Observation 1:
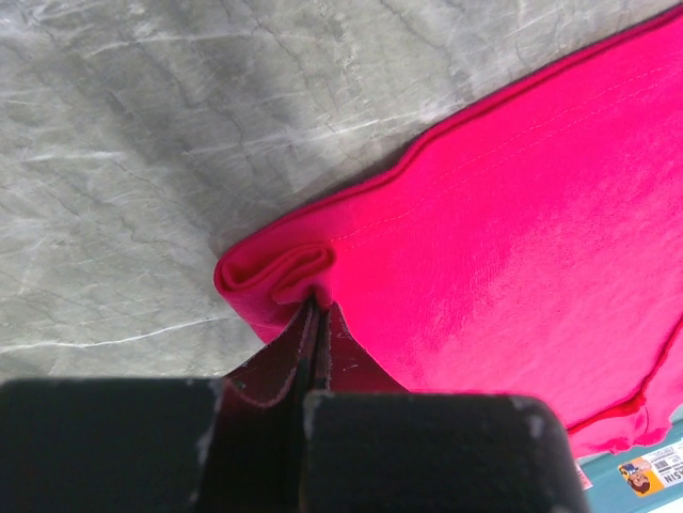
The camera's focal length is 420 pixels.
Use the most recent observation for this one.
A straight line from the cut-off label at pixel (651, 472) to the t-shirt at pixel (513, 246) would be 70.0 centimeters long.
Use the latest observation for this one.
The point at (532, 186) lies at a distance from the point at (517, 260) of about 4.1 centimeters.
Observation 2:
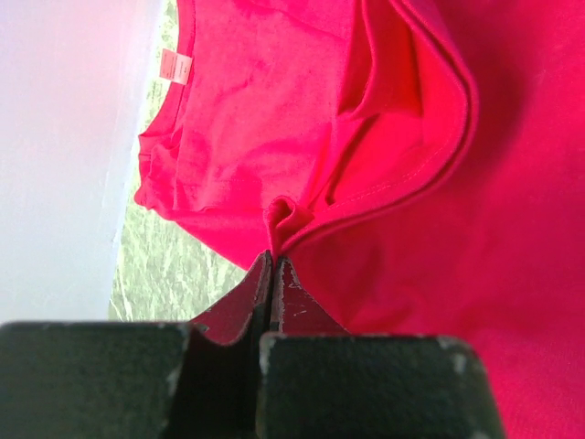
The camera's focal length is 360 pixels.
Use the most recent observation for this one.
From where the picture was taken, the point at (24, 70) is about 31.3 centimeters away.
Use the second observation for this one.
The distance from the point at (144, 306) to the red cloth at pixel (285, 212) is 34.6 centimeters.
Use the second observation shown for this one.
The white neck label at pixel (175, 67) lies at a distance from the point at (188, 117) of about 4.8 centimeters.
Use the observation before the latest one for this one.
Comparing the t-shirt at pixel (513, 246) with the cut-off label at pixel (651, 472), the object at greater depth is the cut-off label.
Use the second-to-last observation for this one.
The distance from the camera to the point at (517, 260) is 17.8 centimeters.
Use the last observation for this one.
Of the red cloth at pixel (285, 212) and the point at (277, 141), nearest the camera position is the red cloth at pixel (285, 212).
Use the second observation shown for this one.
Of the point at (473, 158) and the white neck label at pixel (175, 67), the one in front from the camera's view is the point at (473, 158).
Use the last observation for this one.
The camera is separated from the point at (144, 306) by 42.5 centimeters.
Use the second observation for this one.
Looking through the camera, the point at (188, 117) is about 32.4 centimeters away.
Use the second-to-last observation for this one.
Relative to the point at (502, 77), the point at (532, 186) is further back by 3.3 centimeters.
